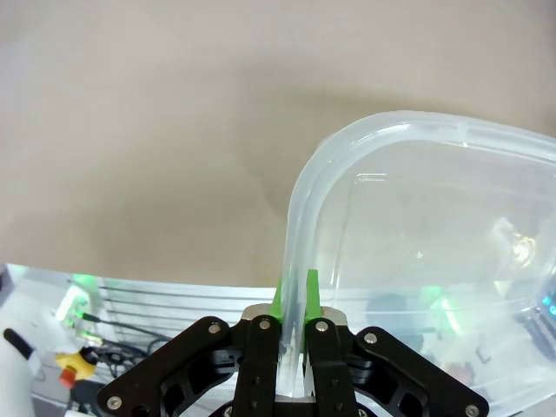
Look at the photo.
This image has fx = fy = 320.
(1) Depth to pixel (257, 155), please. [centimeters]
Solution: 26.7 centimeters
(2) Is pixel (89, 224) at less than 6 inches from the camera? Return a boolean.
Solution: false
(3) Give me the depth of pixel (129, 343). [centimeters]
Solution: 54.9 centimeters
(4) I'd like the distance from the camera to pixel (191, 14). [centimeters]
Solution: 20.9 centimeters
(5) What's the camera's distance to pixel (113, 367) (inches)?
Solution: 22.6 inches
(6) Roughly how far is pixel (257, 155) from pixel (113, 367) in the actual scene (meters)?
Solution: 0.605 meters
